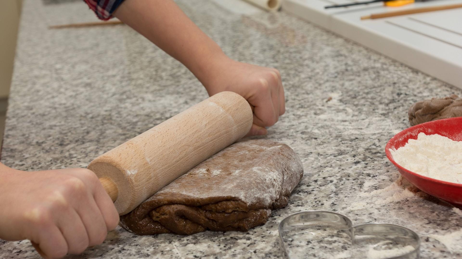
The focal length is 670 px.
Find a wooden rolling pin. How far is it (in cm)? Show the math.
Location: (171, 148)
Opposite edges: (105, 188), (247, 104)
Span in the image = √((247 - 105)² + (188 - 104)²) = 165 px
Real span ≈ 18.0 cm
Distance = focal length × real span / span in the image = 670 × 18.0 / 165 = 73.1 cm
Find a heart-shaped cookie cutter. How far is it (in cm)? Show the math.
Location: (343, 238)
Opposite edges: (280, 232), (420, 245)
Span in the image = √((420 - 280)² + (245 - 232)²) = 141 px
Real span ≈ 13.4 cm
Distance = focal length × real span / span in the image = 670 × 13.4 / 141 = 63.7 cm
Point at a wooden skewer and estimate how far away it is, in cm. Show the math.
Location: (87, 25)
Opposite edges: (49, 27), (122, 22)
Span in the image = √((122 - 49)² + (27 - 22)²) = 73 px
Real span ≈ 18.1 cm
Distance = focal length × real span / span in the image = 670 × 18.1 / 73 = 166.1 cm
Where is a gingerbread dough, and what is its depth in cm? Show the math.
Location: (221, 192)
Opposite edges: (126, 228), (300, 162)
Span in the image = √((300 - 126)² + (228 - 162)²) = 186 px
Real span ≈ 19.1 cm
Distance = focal length × real span / span in the image = 670 × 19.1 / 186 = 68.8 cm
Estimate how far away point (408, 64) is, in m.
1.083
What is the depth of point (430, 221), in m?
0.658
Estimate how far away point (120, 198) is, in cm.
68.0
